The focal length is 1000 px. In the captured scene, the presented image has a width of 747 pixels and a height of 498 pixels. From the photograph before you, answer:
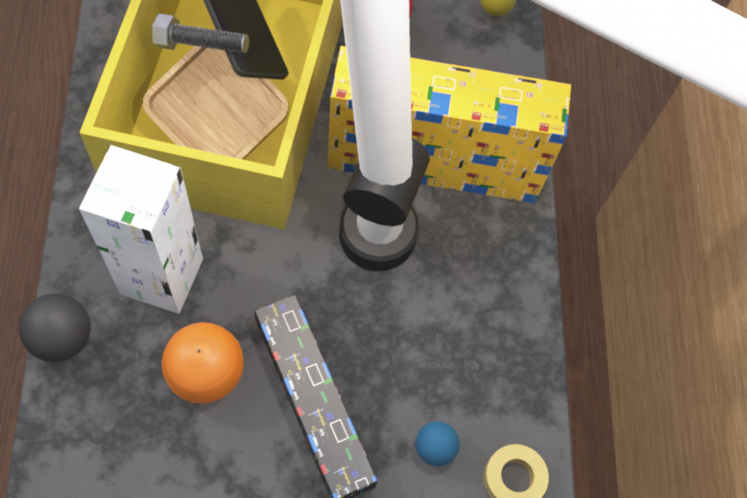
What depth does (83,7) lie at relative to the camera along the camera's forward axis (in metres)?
1.162

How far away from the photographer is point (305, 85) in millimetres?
998

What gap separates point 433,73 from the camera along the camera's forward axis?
3.214ft

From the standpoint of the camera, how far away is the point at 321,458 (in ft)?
3.078

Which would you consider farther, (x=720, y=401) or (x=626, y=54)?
(x=626, y=54)

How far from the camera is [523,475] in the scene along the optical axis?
0.978 meters

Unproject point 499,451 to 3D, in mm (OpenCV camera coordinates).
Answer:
(121, 196, 967)

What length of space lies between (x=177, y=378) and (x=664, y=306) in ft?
2.625

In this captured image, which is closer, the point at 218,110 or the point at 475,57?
the point at 218,110

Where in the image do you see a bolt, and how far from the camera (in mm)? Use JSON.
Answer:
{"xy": [198, 36], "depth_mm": 1020}

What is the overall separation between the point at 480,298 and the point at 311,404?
8.53 inches

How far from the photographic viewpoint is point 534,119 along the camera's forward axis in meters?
0.966

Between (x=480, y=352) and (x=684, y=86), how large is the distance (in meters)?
0.603

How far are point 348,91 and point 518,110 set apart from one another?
166 millimetres

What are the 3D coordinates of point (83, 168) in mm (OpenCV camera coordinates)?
(-313, -87, 1080)

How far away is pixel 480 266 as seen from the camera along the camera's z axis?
1.063 meters

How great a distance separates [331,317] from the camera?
1.031 metres

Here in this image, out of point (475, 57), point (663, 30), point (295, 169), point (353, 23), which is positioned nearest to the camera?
point (663, 30)
